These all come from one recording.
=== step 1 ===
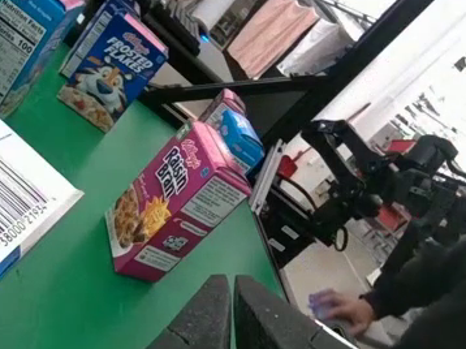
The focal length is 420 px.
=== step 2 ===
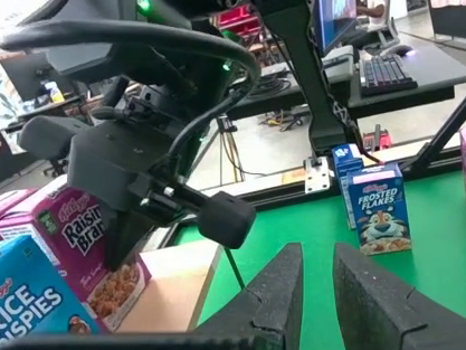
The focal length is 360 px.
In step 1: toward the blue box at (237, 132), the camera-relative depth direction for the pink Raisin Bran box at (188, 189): farther
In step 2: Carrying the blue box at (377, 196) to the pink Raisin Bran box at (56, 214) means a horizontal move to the left in the frame.
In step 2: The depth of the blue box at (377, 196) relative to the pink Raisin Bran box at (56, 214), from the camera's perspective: farther.
